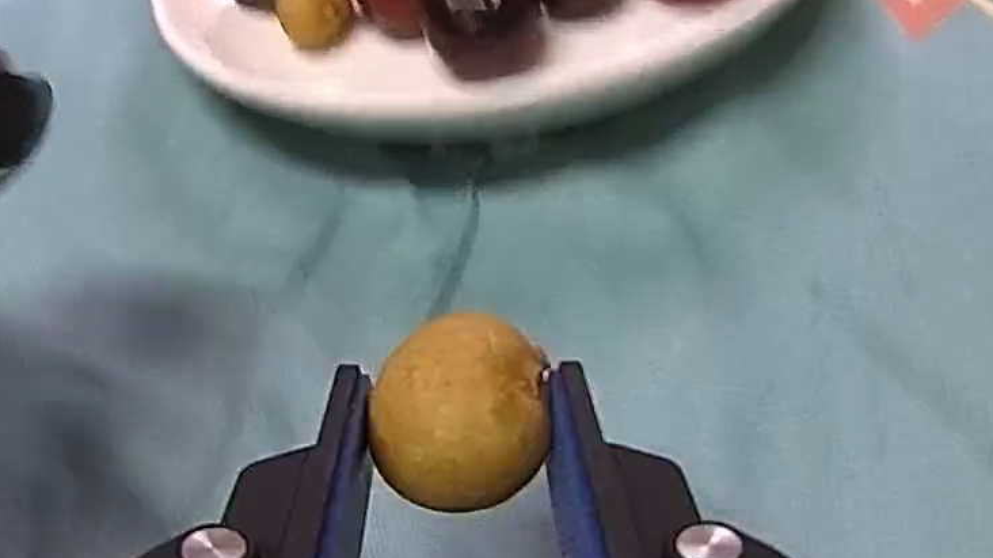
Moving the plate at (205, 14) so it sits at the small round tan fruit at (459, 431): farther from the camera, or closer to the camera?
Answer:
closer
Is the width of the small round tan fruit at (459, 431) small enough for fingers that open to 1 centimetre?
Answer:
no
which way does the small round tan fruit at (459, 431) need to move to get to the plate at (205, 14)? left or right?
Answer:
left
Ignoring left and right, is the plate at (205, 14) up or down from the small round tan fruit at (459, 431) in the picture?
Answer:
up
